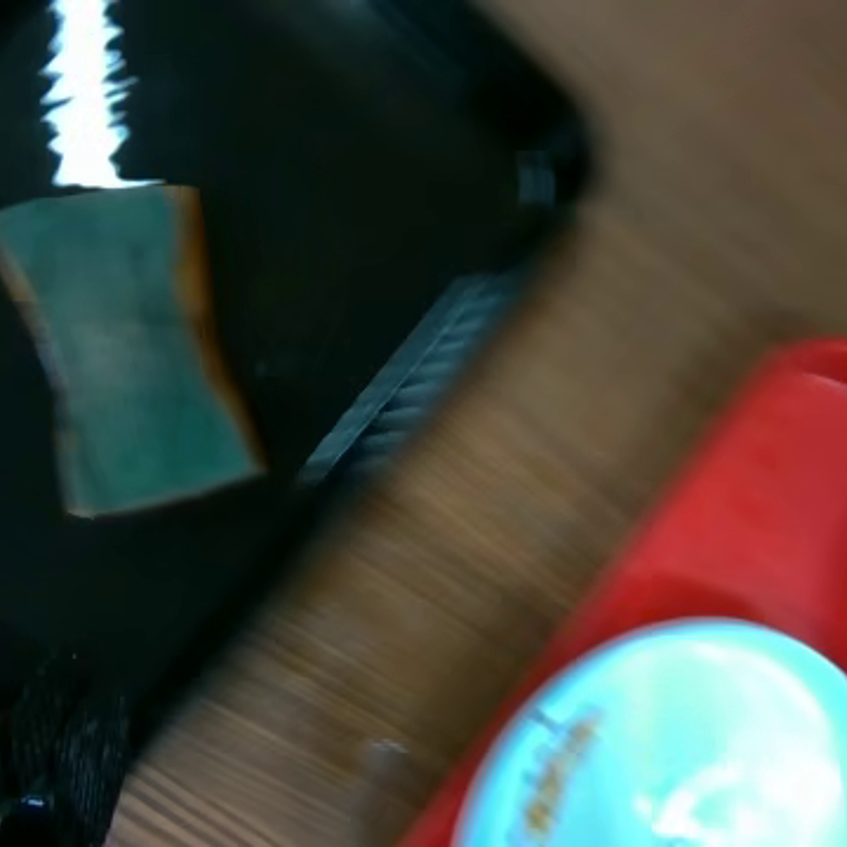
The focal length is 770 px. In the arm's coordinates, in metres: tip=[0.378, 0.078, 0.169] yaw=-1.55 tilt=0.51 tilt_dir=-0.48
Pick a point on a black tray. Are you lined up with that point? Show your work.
Black tray: at (368, 132)
Spot straight below the gripper: (368, 513)
Gap right in the picture ≈ -0.002 m
Gap up in the picture ≈ 0.131 m
Picture right, in the arm's axes = (cos(yaw), sin(yaw)) = (cos(-1.55), sin(-1.55)) = (0.021, -1.000)
Picture up, in the arm's axes = (-sin(yaw), cos(yaw)) = (1.000, 0.021)
Move = gap right × picture right + gap up × picture up = -0.002 × (0.021, -1.000) + 0.131 × (1.000, 0.021) = (0.131, 0.005) m
Goal = tip + move = (0.378, 0.078) + (0.131, 0.005) = (0.509, 0.083) m
Distance to move = √(0.131² + 0.005²) = 0.131 m
Lined up (within 0.02 m)? 0.131 ≥ 0.02, so no
